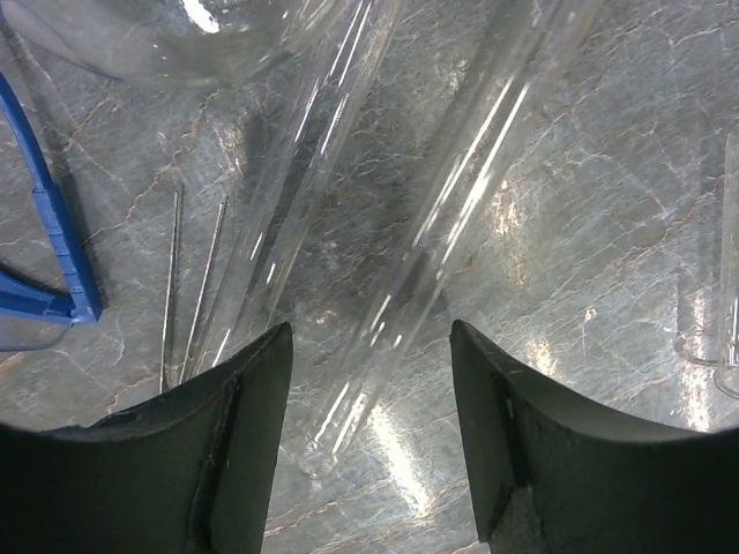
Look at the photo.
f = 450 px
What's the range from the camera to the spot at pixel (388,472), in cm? 18.8
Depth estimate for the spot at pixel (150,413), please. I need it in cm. 7.8
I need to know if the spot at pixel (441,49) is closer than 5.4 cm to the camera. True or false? false
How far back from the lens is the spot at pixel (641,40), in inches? 4.9
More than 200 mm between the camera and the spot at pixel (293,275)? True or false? false
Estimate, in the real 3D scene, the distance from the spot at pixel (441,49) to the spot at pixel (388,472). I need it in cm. 15.8
